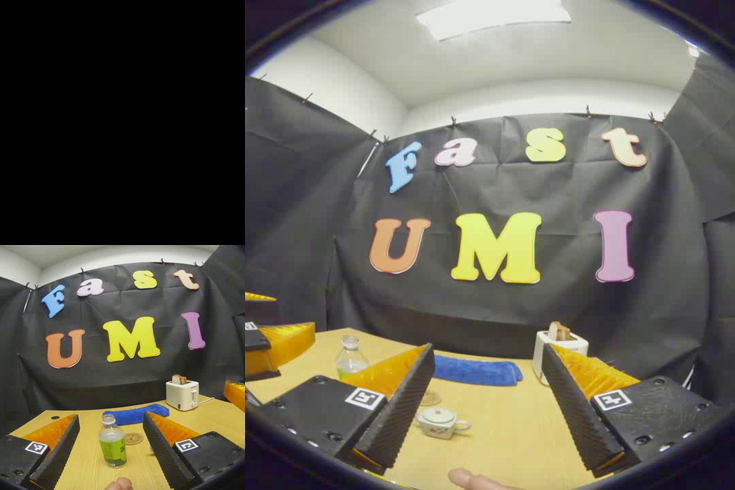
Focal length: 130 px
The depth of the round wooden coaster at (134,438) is 37.4 cm.
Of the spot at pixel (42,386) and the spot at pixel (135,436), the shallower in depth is the spot at pixel (135,436).
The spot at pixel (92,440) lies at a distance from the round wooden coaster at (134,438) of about 14.2 cm.
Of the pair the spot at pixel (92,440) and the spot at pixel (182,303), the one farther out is the spot at pixel (182,303).
